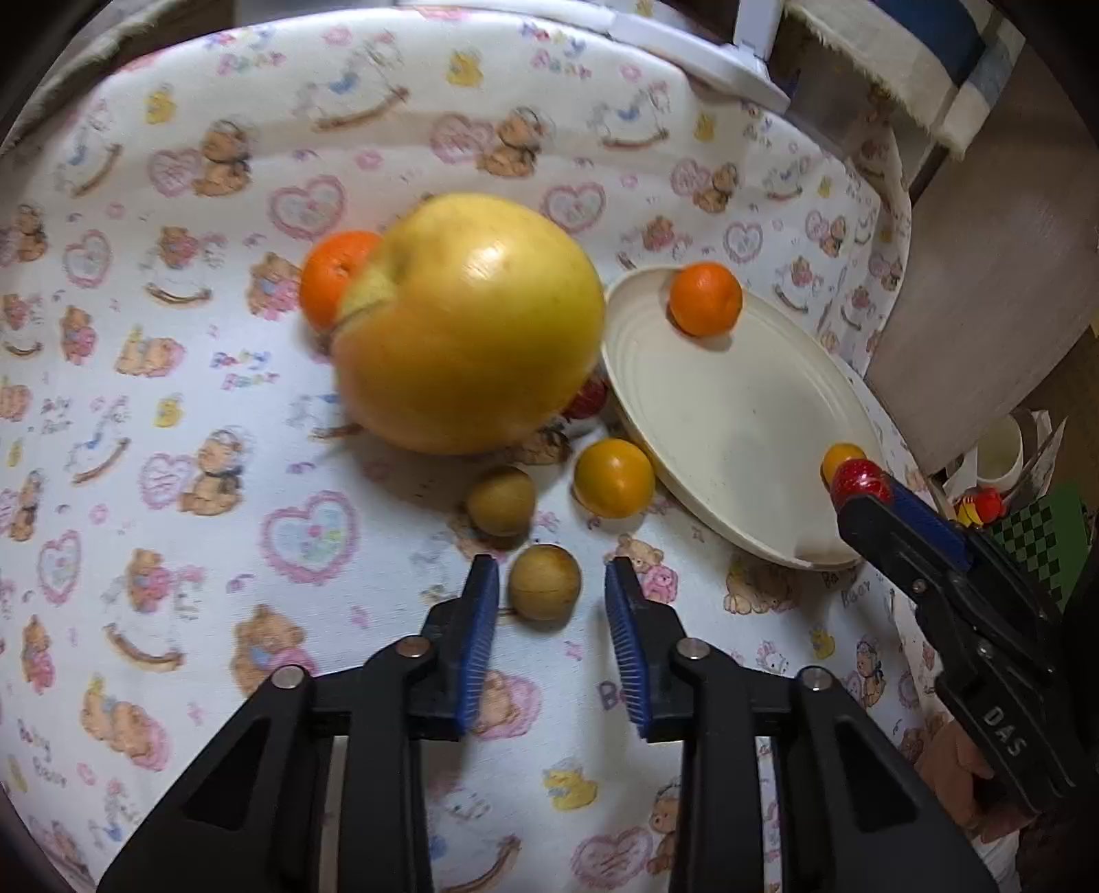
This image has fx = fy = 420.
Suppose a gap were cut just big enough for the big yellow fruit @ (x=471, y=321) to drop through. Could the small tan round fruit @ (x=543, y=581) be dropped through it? Yes
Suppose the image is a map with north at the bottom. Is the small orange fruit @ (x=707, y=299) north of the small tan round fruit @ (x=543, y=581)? No
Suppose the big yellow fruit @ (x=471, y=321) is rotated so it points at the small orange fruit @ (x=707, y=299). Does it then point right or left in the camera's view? Right
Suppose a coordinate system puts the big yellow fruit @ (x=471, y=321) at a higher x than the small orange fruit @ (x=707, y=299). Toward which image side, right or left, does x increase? Left
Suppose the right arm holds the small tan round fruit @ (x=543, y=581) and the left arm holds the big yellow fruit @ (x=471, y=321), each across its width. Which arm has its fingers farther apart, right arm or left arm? Left arm
